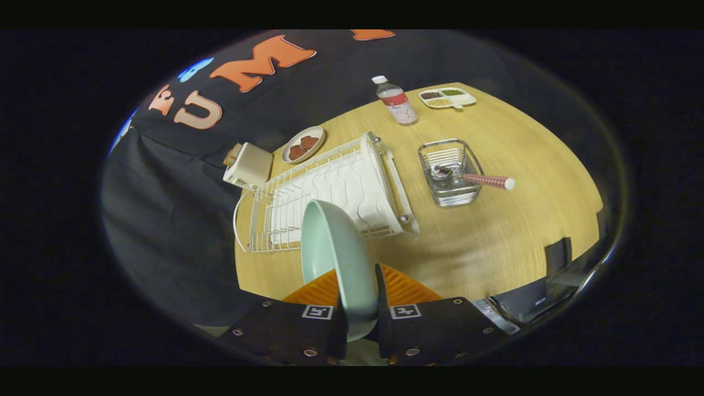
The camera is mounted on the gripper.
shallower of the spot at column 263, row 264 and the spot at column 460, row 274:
the spot at column 460, row 274
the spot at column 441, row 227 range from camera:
290 mm
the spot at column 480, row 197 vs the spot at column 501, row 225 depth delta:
37 mm
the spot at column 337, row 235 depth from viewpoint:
113 mm
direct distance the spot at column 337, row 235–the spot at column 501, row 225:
284 mm
